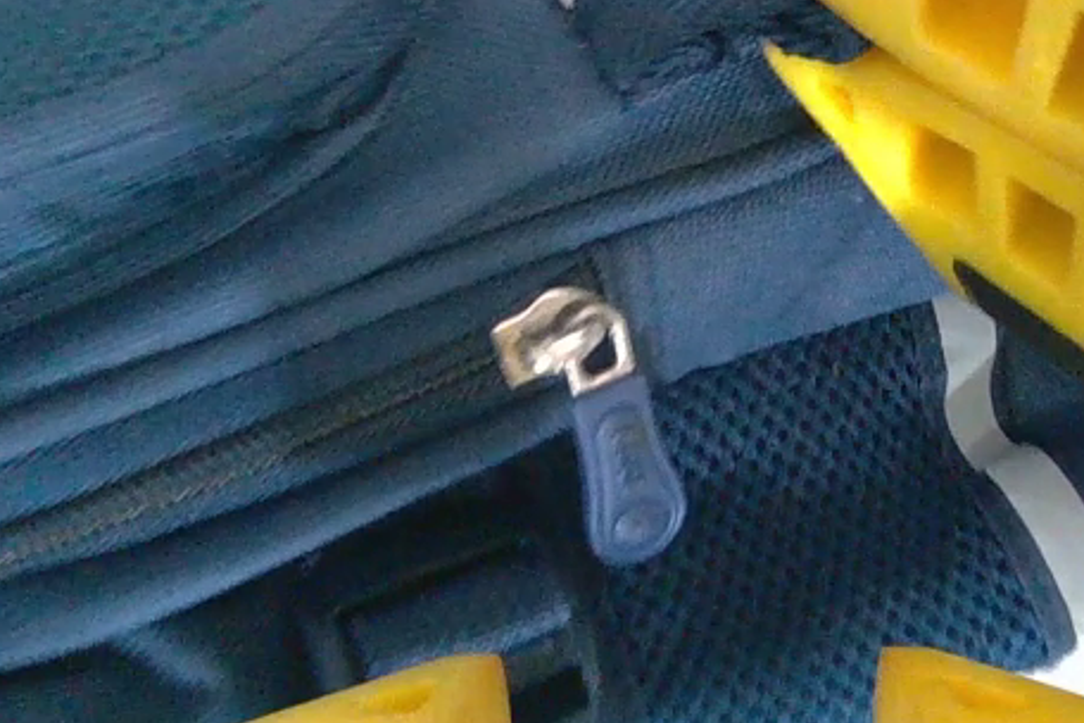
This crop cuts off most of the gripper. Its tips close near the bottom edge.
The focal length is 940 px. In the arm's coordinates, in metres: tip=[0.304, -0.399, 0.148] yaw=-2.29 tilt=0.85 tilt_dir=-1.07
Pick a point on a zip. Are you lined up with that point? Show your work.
Zip: at (571, 338)
Going straight down, the gripper lands at: (587, 697)
Offset right in the image: about -0.011 m
Offset up in the image: about 0.043 m
Image right, in the arm's axes = (cos(yaw), sin(yaw)) = (cos(-2.29), sin(-2.29)) = (-0.659, -0.752)
Image up, in the arm's axes = (-sin(yaw), cos(yaw)) = (0.752, -0.659)
Move = offset right * image right + offset up * image up = -0.011 * (-0.659, -0.752) + 0.043 * (0.752, -0.659) = (0.040, -0.020) m
Goal = tip + move = (0.304, -0.399) + (0.040, -0.020) = (0.344, -0.419) m
Distance to move = sqrt(0.040^2 + (-0.020)^2) = 0.045 m
Lined up (within 0.02 m)? 0.045 >= 0.02, so no
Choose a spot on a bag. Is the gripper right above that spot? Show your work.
Bag: at (619, 469)
Going straight down, the gripper lands at: (587, 697)
Offset right in the image: about -0.001 m
Offset up in the image: about 0.028 m
Image right, in the arm's axes = (cos(yaw), sin(yaw)) = (cos(-2.29), sin(-2.29)) = (-0.659, -0.752)
Image up, in the arm's axes = (-sin(yaw), cos(yaw)) = (0.752, -0.659)
Move = offset right * image right + offset up * image up = -0.001 * (-0.659, -0.752) + 0.028 * (0.752, -0.659) = (0.022, -0.018) m
Goal = tip + move = (0.304, -0.399) + (0.022, -0.018) = (0.326, -0.417) m
Distance to move = sqrt(0.022^2 + (-0.018)^2) = 0.028 m
Lined up (within 0.02 m)? 0.028 >= 0.02, so no
